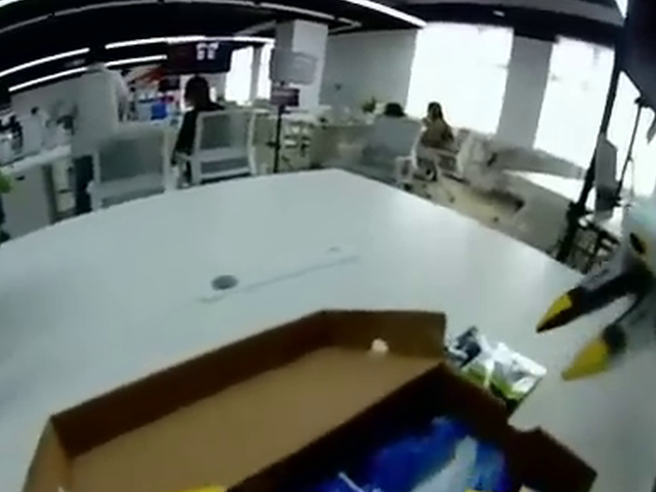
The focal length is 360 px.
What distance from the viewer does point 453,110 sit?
15.287 feet

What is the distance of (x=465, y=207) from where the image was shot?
3.756m

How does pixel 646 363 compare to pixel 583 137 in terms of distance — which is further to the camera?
pixel 583 137

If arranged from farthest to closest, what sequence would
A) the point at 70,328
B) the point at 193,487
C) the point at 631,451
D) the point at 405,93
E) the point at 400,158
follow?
the point at 405,93
the point at 400,158
the point at 70,328
the point at 631,451
the point at 193,487

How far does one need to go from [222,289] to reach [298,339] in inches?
7.47

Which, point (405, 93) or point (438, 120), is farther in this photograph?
point (405, 93)

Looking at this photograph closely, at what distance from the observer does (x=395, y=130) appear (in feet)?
9.847

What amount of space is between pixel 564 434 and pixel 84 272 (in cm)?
75.3

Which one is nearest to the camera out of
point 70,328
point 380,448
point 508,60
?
point 380,448

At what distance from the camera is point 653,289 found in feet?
0.739

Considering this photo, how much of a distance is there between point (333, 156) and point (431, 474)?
3.669 meters

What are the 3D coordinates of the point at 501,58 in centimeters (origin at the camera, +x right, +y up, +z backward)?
(219.6, 264.0, -398.7)

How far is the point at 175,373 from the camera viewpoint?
28.5 cm

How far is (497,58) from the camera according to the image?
4.024 m

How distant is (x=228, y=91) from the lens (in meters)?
5.768

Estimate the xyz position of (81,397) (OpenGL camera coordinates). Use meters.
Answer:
(-0.269, -0.143, -0.296)

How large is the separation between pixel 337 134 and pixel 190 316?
3635mm

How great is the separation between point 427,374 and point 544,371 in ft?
0.814

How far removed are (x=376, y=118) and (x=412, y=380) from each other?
10.290ft

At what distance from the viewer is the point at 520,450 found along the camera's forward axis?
0.207m

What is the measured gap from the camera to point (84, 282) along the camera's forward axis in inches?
20.02

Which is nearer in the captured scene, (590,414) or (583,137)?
(590,414)

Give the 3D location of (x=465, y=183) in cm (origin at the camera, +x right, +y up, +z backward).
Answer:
(182.7, 90.7, -462.9)
